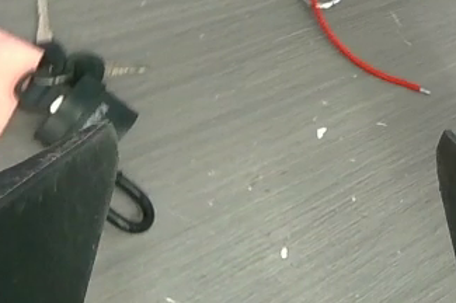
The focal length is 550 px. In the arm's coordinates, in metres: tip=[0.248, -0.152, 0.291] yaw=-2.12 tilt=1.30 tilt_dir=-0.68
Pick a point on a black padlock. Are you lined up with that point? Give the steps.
Black padlock: at (84, 104)
Where the gripper would land if lowered vertically: (111, 234)
Gap right in the picture ~ -0.032 m
Gap up in the picture ~ 0.081 m
Picture right, in the arm's axes = (cos(yaw), sin(yaw)) = (cos(-2.12), sin(-2.12)) = (-0.522, -0.853)
Picture up, in the arm's axes = (-sin(yaw), cos(yaw)) = (0.853, -0.522)
Move = gap right * picture right + gap up * picture up = -0.032 * (-0.522, -0.853) + 0.081 * (0.853, -0.522) = (0.086, -0.015) m
New position = tip + move = (0.248, -0.152) + (0.086, -0.015) = (0.334, -0.167) m
Distance to move = sqrt(0.086**2 + (-0.015)**2) = 0.087 m
Lined up (within 0.02 m)? 0.087 >= 0.02, so no
